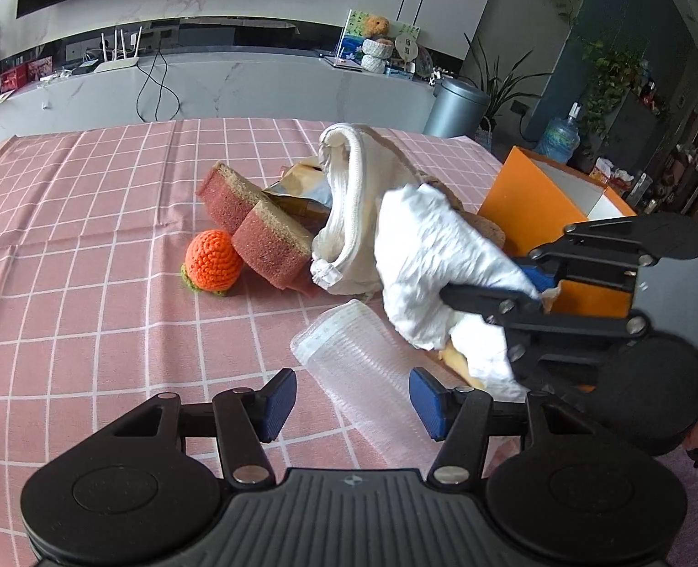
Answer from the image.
(1) which of the pink checked tablecloth at (99, 208) and the translucent ribbed plastic cup at (351, 354) does the camera see from farther away
Solution: the pink checked tablecloth
(2) Pixel (403, 404) is how far from the camera, in m?
Solution: approx. 0.209 meters
(3) depth from camera for pixel (402, 82)
(Unit: m)
Solution: approx. 1.432 meters
(4) I'm wondering how far pixel (423, 273) is from the translucent ribbed plastic cup at (351, 354). (Unit: m)
Solution: approx. 0.072 meters
(5) Figure out whether pixel (290, 366) or pixel (631, 162) is nearer the camera.
Solution: pixel (290, 366)
(6) Would you say pixel (410, 72) lies more than 1 meter from where the camera is? Return a boolean.
Solution: true
(7) Find the distance between pixel (452, 96) and the camera. (Unit: m)
Solution: approx. 1.351 meters
(8) Say the depth of pixel (423, 273). (Unit: m)
Solution: approx. 0.179 meters
